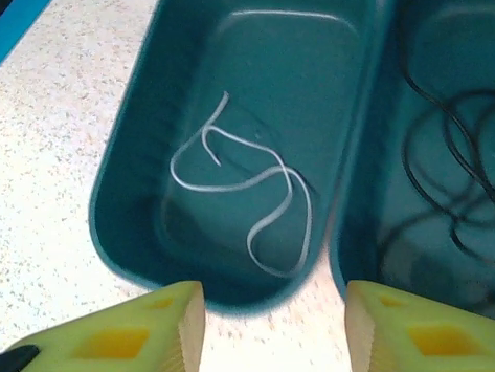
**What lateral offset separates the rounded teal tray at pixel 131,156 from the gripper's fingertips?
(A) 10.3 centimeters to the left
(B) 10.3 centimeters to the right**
(A)

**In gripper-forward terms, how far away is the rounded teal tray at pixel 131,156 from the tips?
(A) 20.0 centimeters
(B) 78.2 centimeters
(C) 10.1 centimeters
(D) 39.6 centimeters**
(A)

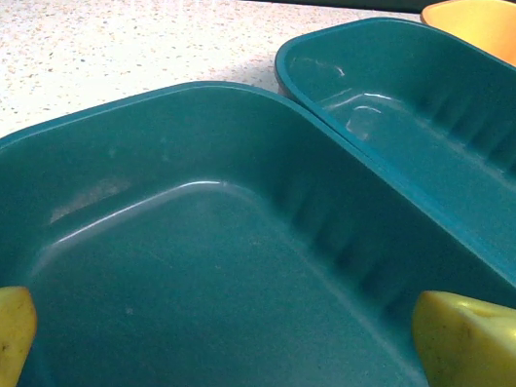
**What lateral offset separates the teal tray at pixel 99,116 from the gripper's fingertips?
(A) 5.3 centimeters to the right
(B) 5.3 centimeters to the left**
(B)

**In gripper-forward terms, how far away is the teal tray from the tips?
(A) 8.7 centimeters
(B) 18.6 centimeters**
(A)

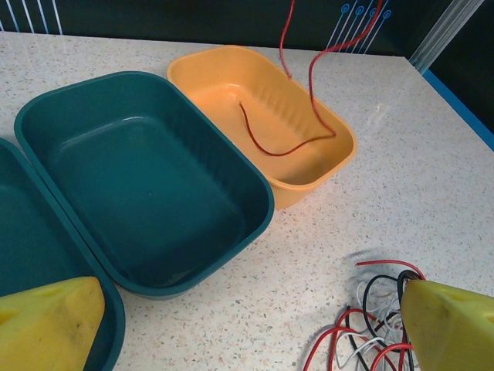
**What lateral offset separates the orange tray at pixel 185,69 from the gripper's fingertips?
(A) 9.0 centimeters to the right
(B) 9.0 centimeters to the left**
(B)

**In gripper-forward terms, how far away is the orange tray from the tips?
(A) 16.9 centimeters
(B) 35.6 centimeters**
(B)

